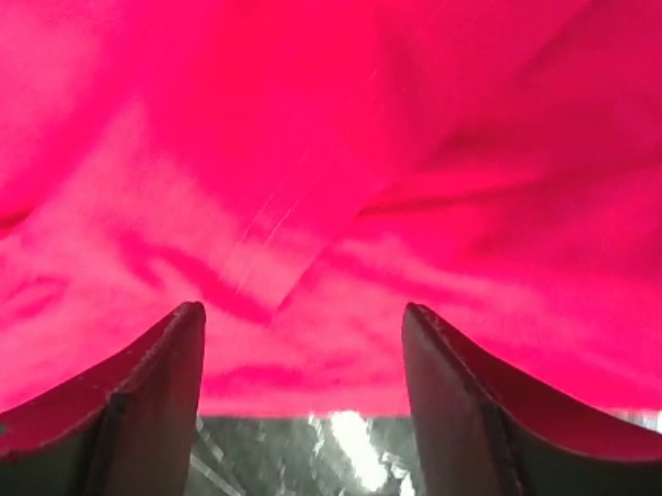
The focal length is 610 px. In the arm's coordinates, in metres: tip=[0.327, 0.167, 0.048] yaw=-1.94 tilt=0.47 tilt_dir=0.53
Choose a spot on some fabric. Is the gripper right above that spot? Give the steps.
Fabric: at (305, 94)
Where the gripper would land: (347, 241)
Offset right in the image ≈ -0.012 m
Offset up in the image ≈ 0.042 m
Image right, in the arm's axes = (cos(yaw), sin(yaw)) = (cos(-1.94), sin(-1.94)) = (-0.361, -0.933)
Image up, in the arm's axes = (-sin(yaw), cos(yaw)) = (0.933, -0.361)
Move = offset right × image right + offset up × image up = -0.012 × (-0.361, -0.933) + 0.042 × (0.933, -0.361) = (0.044, -0.004) m
Target = tip + move = (0.327, 0.167) + (0.044, -0.004) = (0.371, 0.163) m
Distance to move = √(0.044² + (-0.004)²) = 0.044 m
Lined up (within 0.02 m)? 0.044 ≥ 0.02, so no
